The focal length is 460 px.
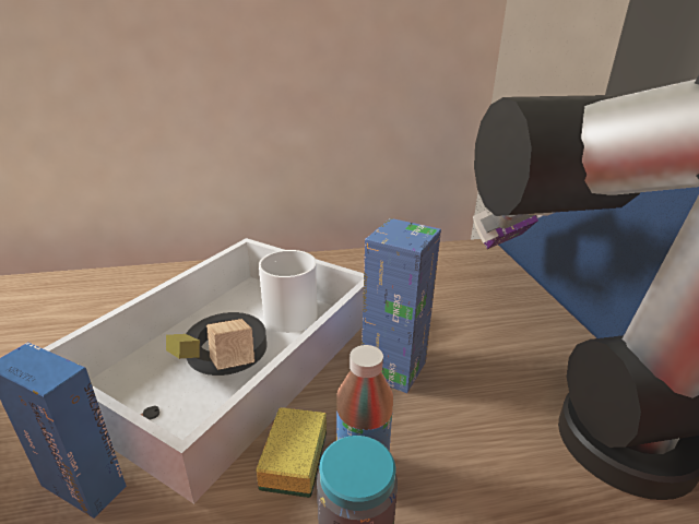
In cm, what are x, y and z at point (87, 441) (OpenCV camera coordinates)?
(-23.9, 16.4, 42.2)

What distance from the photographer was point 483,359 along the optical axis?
26.03 inches

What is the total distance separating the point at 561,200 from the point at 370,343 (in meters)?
0.291

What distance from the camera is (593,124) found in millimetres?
385

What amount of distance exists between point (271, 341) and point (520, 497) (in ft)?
1.255

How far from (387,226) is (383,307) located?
98 millimetres

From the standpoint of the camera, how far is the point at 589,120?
1.276 feet

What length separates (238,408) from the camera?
0.489 meters

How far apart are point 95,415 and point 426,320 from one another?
1.250 feet

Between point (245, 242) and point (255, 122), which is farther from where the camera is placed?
point (255, 122)

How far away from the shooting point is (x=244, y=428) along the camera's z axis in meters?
0.508

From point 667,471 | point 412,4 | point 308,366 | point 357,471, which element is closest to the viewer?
point 357,471

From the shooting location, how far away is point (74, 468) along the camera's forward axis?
41.5 cm

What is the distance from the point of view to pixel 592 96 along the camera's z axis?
1.402 feet

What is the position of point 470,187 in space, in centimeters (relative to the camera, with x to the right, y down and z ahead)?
(28.1, -17.4, 107.6)

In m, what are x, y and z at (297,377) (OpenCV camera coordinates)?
(-0.066, 0.146, 0.585)

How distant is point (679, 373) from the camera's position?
0.423 metres

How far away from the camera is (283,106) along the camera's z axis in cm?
91.4

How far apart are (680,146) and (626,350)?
0.684 feet

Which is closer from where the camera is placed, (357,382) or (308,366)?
(357,382)

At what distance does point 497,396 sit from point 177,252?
0.735 metres

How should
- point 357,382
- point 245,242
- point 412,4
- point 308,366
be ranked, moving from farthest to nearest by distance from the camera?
point 412,4 > point 245,242 > point 308,366 > point 357,382
